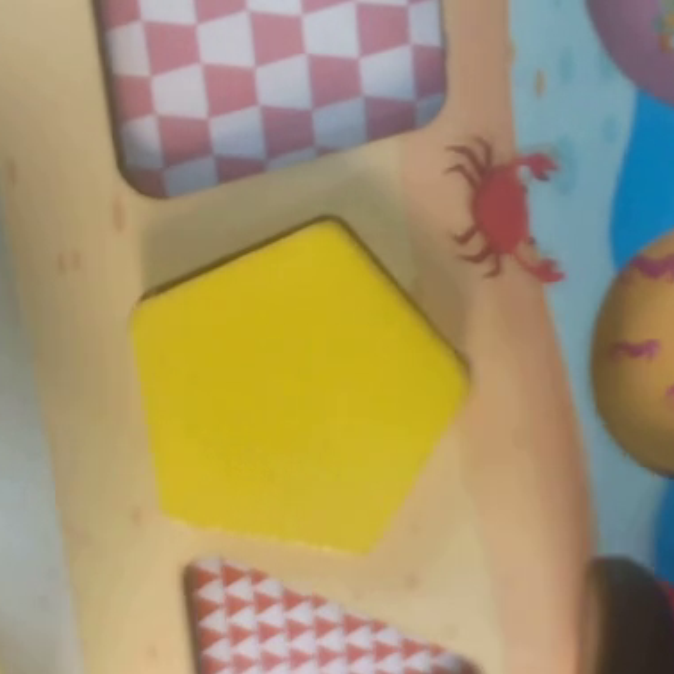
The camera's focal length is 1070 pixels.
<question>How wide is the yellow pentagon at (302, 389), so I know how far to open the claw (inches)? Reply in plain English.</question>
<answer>Side to side, the width of the yellow pentagon at (302, 389) is about 1.3 in.</answer>
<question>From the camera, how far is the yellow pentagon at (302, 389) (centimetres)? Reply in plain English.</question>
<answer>The distance between the lens and the yellow pentagon at (302, 389) is 11.4 cm.</answer>
